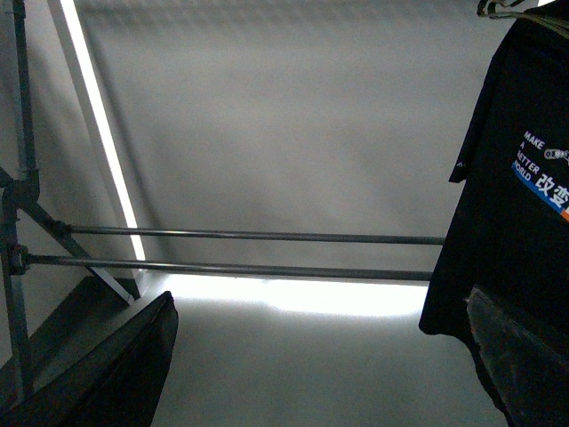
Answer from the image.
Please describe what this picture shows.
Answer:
A dark printed garment hangs at the right of a rack with horizontal metal rods, against a grey backdrop with bright strips of light, with dark gripper fingers at the lower edges.
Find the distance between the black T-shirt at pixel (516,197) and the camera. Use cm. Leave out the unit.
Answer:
68.0
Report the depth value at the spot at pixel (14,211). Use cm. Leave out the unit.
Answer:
102.0
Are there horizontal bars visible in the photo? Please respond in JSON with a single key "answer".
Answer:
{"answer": "yes"}
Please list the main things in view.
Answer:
Black garment, metal rods, rack frame, light strips, gripper fingers
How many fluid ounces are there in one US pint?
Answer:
16 US fluid ounces
